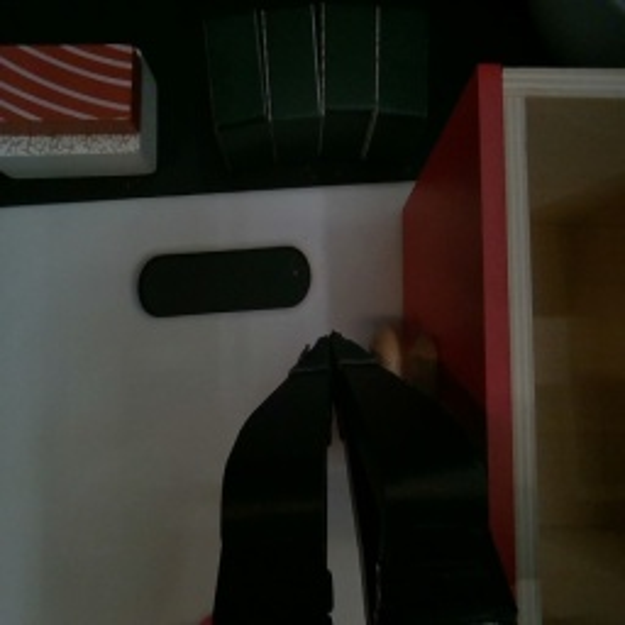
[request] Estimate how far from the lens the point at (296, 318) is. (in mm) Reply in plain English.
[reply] Approximately 200 mm.
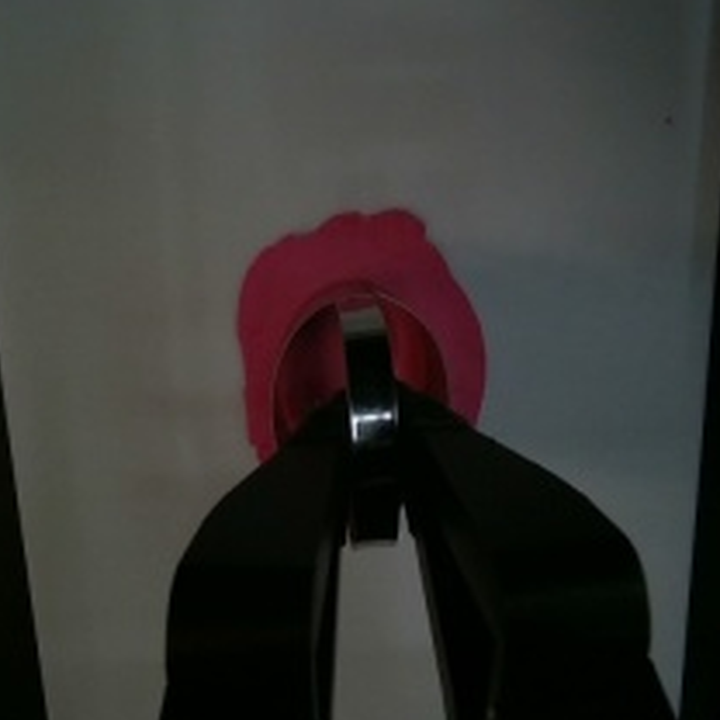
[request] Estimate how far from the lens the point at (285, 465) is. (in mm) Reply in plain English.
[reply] Approximately 100 mm.
